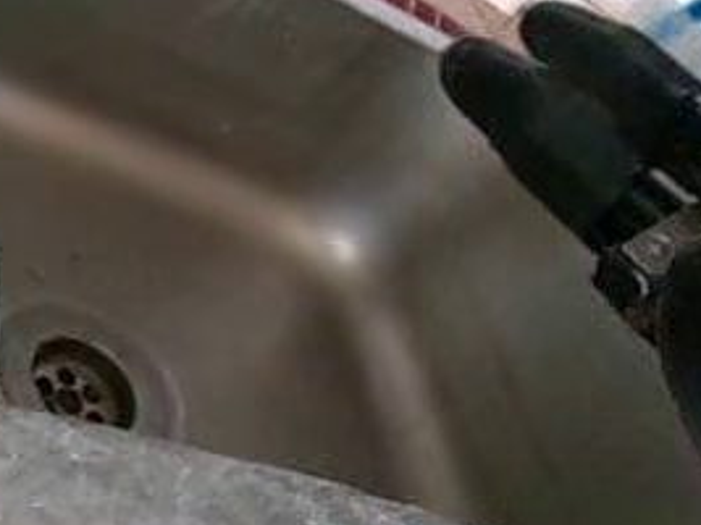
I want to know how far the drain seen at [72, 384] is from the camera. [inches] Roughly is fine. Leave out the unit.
18
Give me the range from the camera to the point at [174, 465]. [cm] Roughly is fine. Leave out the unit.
17
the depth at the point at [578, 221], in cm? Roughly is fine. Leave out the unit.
26
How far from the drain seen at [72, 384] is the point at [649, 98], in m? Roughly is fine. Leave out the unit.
0.29
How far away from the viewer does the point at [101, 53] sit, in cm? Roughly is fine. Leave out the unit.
49
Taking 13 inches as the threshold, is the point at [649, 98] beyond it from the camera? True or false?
false
